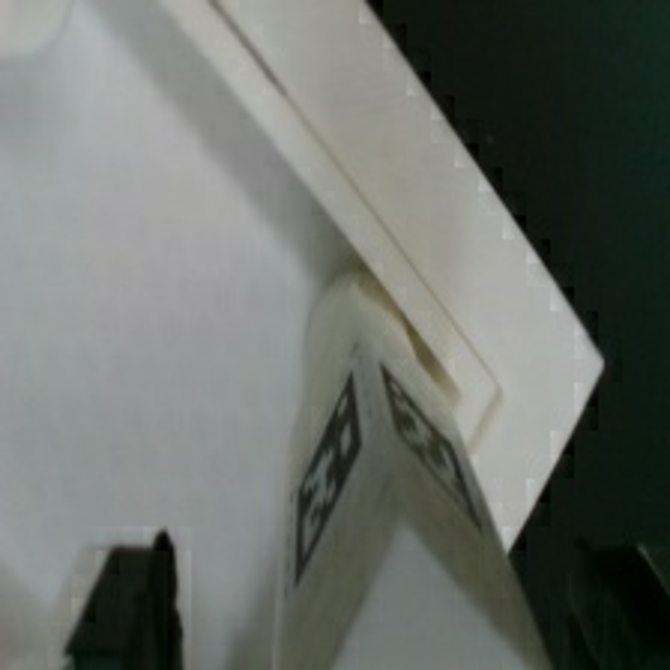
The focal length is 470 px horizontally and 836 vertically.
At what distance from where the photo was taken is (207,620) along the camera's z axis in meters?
0.164

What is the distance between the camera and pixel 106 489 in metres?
0.153

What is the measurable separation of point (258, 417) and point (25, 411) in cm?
7.2

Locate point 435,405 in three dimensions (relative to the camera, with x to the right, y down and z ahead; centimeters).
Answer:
(2.2, 1.0, 10.9)

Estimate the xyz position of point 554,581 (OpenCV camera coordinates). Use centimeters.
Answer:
(7.8, 5.1, 17.1)

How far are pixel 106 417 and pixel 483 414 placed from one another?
0.114m

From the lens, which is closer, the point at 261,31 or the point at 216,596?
the point at 261,31

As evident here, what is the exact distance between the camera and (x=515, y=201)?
14.7 cm

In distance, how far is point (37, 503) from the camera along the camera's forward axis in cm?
15.3

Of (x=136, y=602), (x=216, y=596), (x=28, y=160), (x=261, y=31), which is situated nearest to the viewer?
(x=136, y=602)

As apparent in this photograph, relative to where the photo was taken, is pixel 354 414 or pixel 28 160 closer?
pixel 354 414

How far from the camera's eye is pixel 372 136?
113mm

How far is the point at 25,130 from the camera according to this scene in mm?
133

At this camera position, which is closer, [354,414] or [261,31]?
[354,414]

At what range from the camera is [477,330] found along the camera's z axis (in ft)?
0.405

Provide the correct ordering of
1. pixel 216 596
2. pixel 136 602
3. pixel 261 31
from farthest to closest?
pixel 216 596 > pixel 261 31 > pixel 136 602

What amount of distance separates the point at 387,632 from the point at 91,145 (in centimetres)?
11.8

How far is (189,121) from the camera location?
135 millimetres

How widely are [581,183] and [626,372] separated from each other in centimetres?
4.1

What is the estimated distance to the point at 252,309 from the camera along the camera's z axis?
146 millimetres

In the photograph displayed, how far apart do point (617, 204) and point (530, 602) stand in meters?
0.083

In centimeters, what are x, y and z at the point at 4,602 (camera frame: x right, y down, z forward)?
(-11.3, 5.2, 15.8)

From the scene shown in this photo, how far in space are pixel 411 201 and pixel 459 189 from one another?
0.039ft
